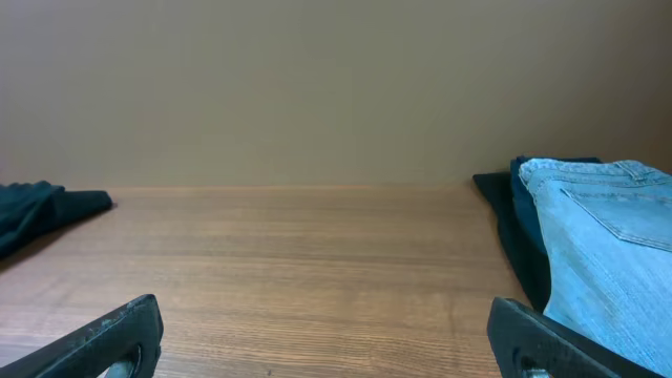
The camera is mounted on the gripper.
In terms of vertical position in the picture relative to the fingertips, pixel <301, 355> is further down.
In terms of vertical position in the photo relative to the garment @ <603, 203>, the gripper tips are further down.
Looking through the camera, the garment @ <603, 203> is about 383 mm away.
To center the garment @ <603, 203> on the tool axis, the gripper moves 305 mm right and 104 mm down.
